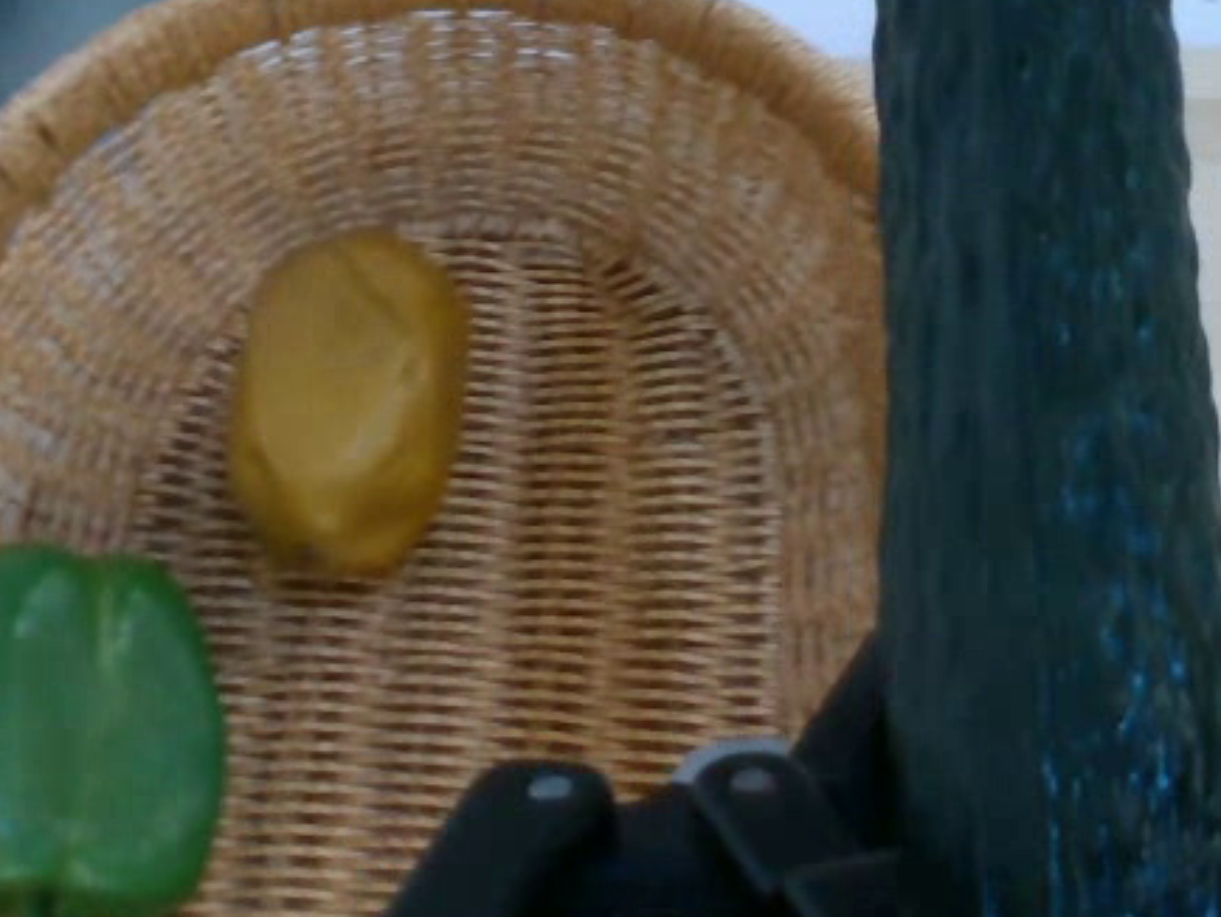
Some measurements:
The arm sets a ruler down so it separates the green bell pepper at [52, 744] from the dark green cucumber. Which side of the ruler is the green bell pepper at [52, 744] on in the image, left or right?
left
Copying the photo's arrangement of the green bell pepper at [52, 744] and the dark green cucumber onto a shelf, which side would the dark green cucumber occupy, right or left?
right
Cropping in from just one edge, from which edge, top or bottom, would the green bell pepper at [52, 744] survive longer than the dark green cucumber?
top
